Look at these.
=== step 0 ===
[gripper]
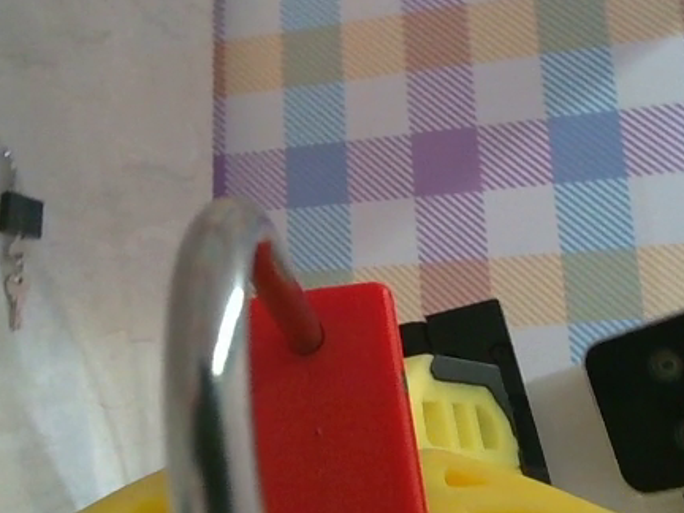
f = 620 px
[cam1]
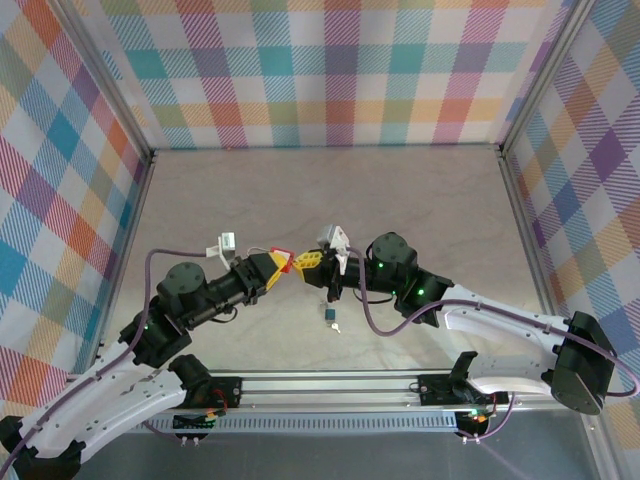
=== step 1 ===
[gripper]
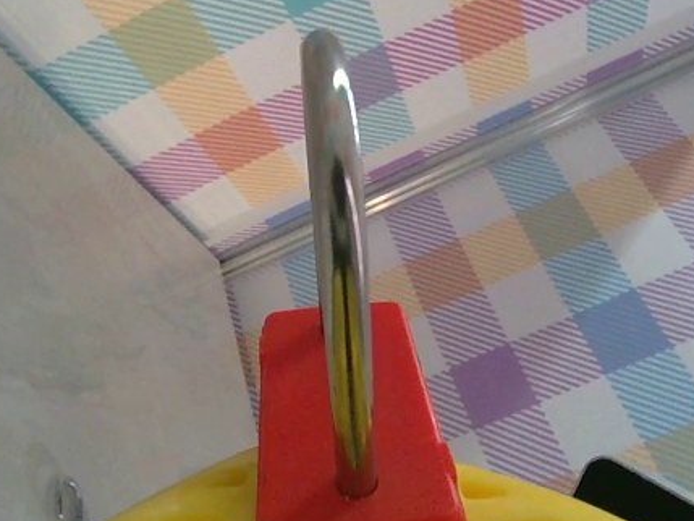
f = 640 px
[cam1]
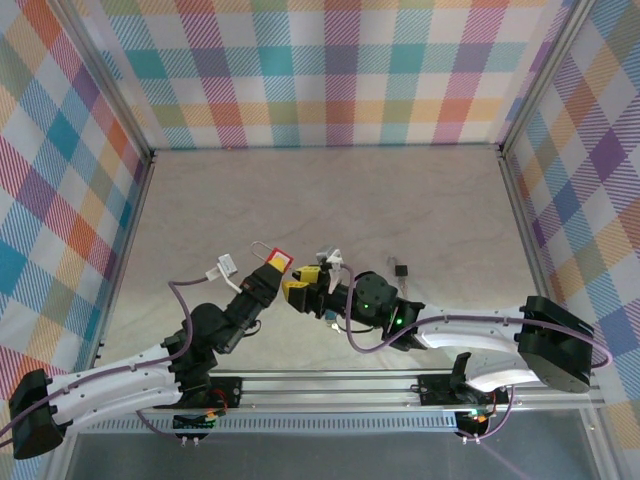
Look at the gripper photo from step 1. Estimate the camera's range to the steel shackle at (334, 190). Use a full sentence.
The depth at the steel shackle at (334, 190) is 6.3 centimeters.
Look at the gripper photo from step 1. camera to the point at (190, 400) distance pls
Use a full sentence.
The camera is separated from the point at (190, 400) by 65.8 centimeters.
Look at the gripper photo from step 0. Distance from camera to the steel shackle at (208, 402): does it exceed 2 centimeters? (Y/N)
Y
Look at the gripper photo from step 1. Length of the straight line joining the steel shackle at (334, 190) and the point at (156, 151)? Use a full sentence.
Between the steel shackle at (334, 190) and the point at (156, 151), the distance is 78.1 centimeters.
